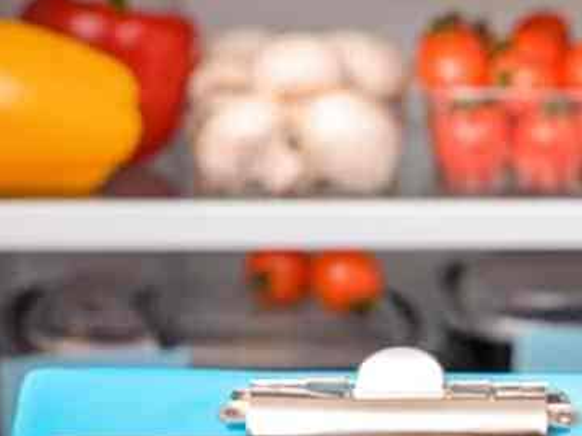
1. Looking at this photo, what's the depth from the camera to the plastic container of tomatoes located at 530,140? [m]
1.386 meters.
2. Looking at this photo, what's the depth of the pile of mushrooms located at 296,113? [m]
1.398 meters.
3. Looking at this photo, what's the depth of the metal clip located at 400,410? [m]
0.987 meters.
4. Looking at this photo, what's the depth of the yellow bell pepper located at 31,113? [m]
1.364 meters.
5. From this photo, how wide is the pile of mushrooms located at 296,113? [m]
0.090 meters.
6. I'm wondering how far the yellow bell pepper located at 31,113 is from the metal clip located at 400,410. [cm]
42.9 centimeters.
